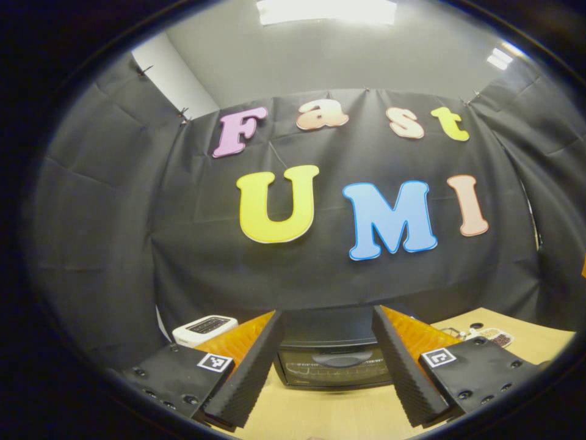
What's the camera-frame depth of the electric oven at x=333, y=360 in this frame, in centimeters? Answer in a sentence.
The estimated depth of the electric oven at x=333, y=360 from the camera is 30.0cm.
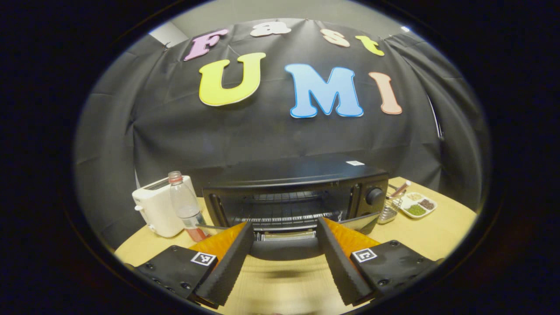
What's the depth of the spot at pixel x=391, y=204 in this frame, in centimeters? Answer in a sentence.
The estimated depth of the spot at pixel x=391, y=204 from the camera is 27.3cm.
